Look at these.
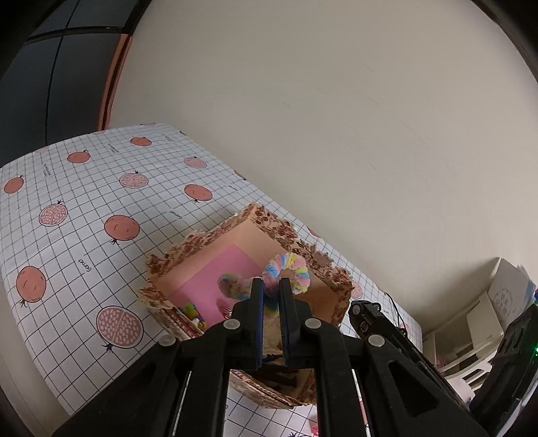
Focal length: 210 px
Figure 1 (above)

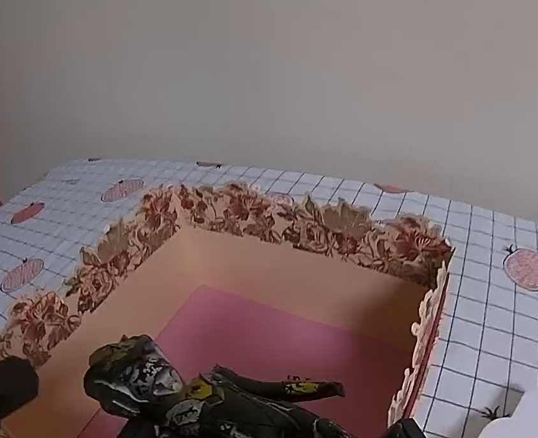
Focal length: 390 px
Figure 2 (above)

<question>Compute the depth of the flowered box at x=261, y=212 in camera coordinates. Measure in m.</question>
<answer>0.29</answer>
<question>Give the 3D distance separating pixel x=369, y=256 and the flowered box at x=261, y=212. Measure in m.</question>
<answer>0.09</answer>
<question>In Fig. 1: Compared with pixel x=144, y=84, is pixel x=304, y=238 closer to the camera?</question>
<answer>yes</answer>
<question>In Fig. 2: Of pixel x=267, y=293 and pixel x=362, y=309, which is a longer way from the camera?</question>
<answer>pixel x=267, y=293</answer>
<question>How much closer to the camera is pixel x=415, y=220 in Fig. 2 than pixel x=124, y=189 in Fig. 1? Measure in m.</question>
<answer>0.14</answer>
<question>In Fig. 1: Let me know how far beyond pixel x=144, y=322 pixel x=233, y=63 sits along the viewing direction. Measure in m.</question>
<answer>0.31</answer>
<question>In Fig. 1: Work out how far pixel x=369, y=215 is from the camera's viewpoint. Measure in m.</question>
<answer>0.55</answer>
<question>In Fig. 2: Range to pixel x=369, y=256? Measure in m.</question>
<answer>0.26</answer>
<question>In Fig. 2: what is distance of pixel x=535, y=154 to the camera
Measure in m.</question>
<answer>0.41</answer>
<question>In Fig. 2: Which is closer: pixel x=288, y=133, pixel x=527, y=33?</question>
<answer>pixel x=527, y=33</answer>
